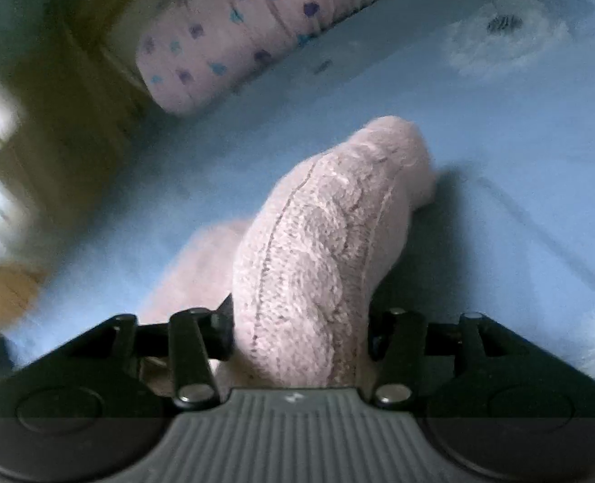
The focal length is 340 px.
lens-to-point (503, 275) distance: 0.16 m
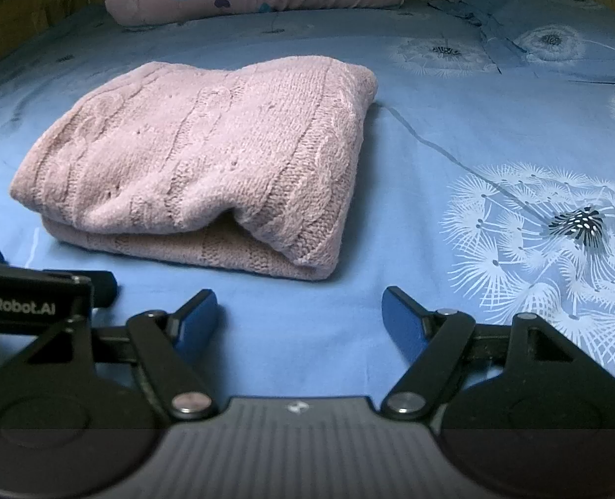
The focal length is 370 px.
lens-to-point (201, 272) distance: 0.17 m
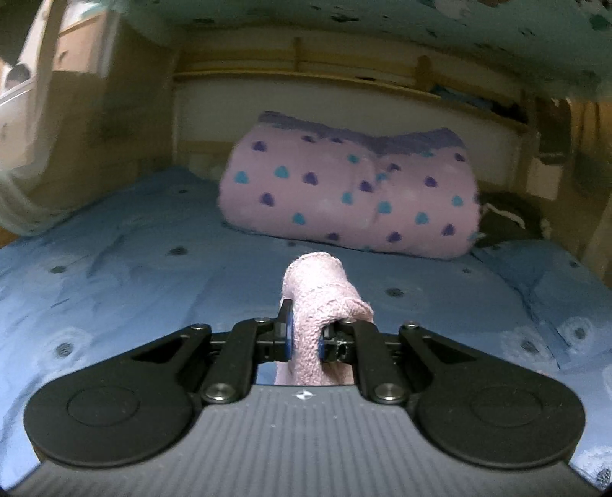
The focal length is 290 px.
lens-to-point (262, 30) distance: 1.14 m
